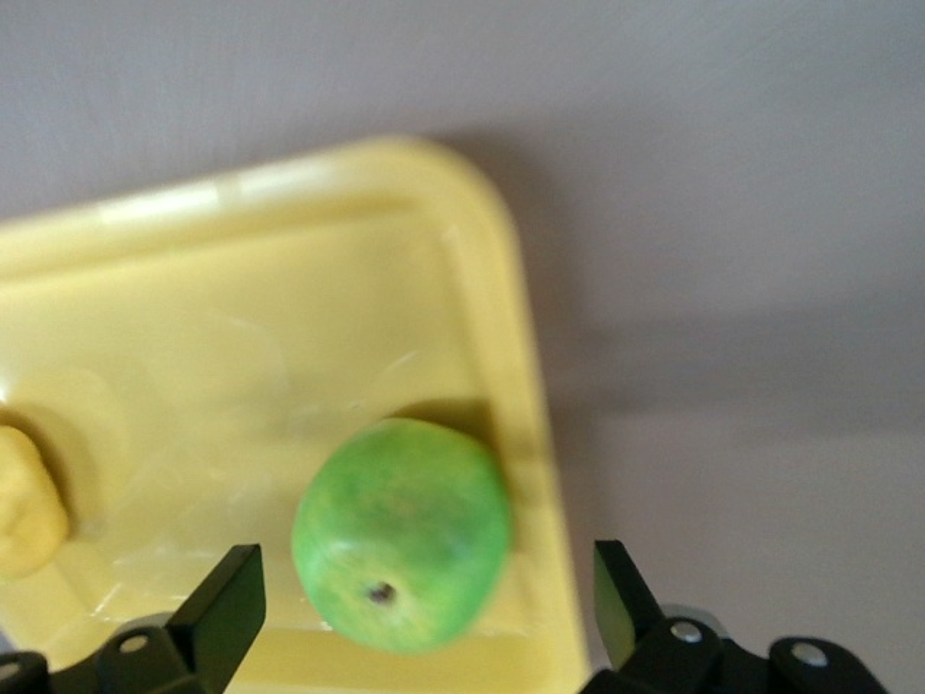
[INFO] camera depth of the apple (millimeters): 176
[INFO] width across the apple (millimeters): 74
[INFO] range to the tray (millimeters): 230
